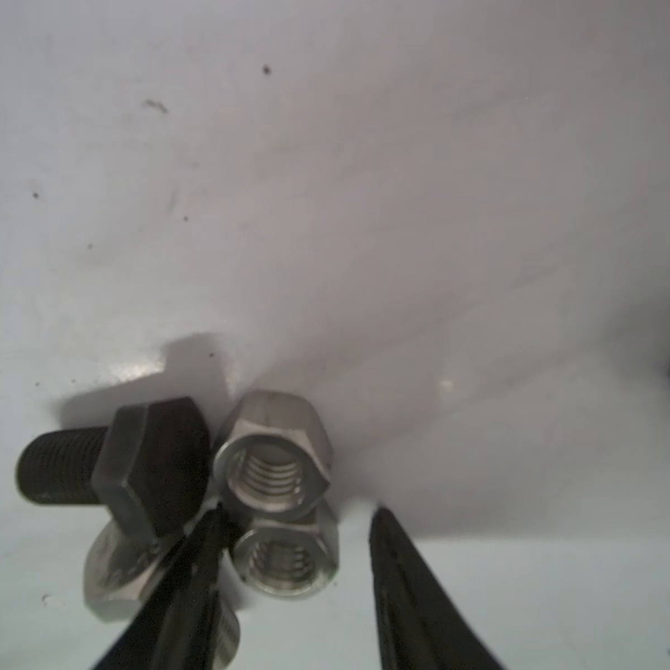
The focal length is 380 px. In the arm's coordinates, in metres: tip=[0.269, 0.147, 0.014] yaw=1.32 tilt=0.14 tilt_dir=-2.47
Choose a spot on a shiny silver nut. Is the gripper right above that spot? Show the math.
Shiny silver nut: pixel (272, 445)
Where the gripper would land: (290, 532)
Gap right in the picture ≈ -0.003 m
Gap up in the picture ≈ 0.032 m
Picture right, in the arm's axes = (cos(yaw), sin(yaw)) = (cos(1.32), sin(1.32)) = (0.248, 0.969)
Picture up, in the arm's axes = (-sin(yaw), cos(yaw)) = (-0.969, 0.248)
Move = gap right × picture right + gap up × picture up = -0.003 × (0.248, 0.969) + 0.032 × (-0.969, 0.248) = (-0.032, 0.005) m
Goal = tip + move = (0.269, 0.147) + (-0.032, 0.005) = (0.237, 0.152) m
Length of the move = √((-0.032)² + 0.005²) = 0.032 m
Lined up (within 0.02 m)? 0.032 ≥ 0.02, so no
